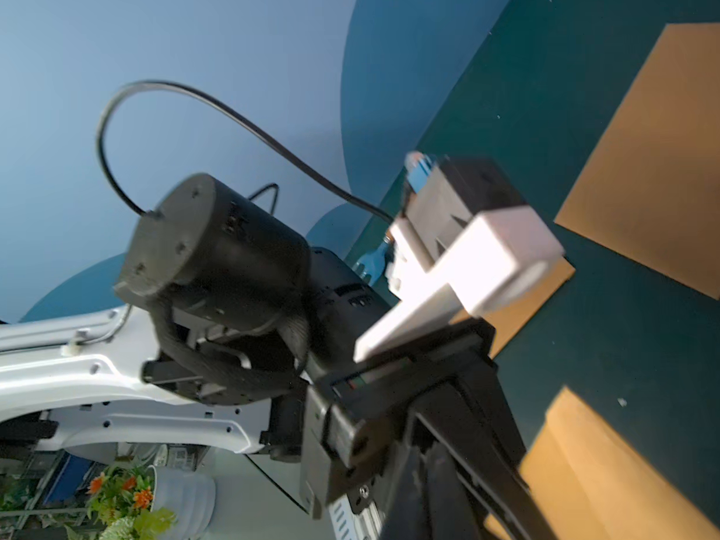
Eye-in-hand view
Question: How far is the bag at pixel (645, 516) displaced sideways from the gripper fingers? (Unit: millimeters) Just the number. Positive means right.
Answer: 61

